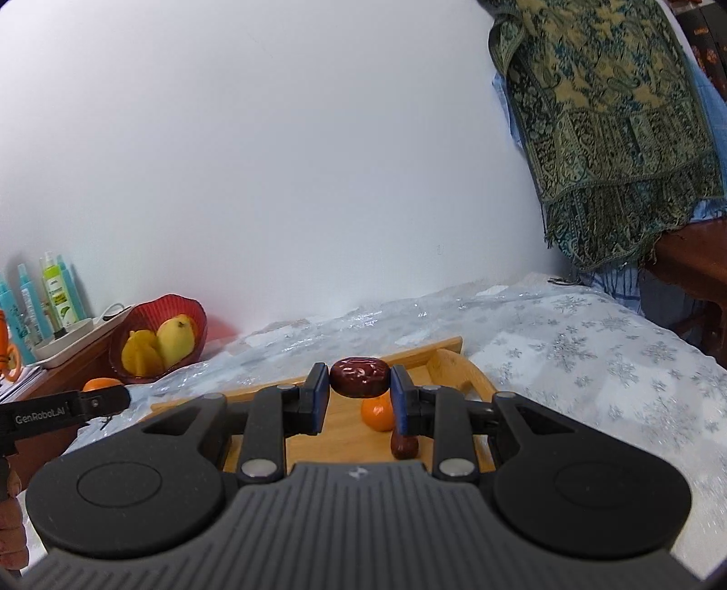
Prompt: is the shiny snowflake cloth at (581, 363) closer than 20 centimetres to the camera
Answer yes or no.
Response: No.

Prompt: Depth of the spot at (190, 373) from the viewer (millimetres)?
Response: 466

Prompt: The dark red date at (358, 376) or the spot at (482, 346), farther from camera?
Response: spot at (482, 346)

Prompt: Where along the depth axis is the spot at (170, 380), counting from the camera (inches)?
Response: 17.5

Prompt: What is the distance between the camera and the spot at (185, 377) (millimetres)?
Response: 460

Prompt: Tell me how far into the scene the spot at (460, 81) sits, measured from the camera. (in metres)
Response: 0.556

